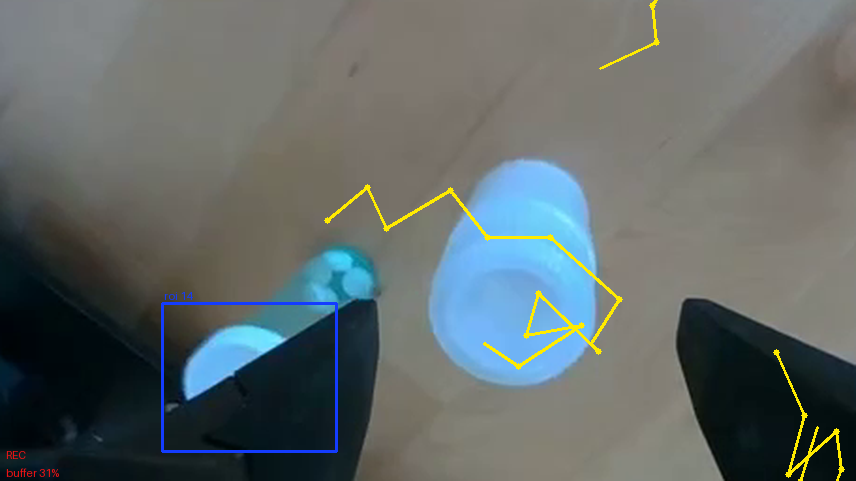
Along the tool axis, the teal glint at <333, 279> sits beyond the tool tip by 2.4 inches.
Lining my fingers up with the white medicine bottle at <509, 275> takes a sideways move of 0.1 inches left.
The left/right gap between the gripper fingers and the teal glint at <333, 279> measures 1.9 inches left.
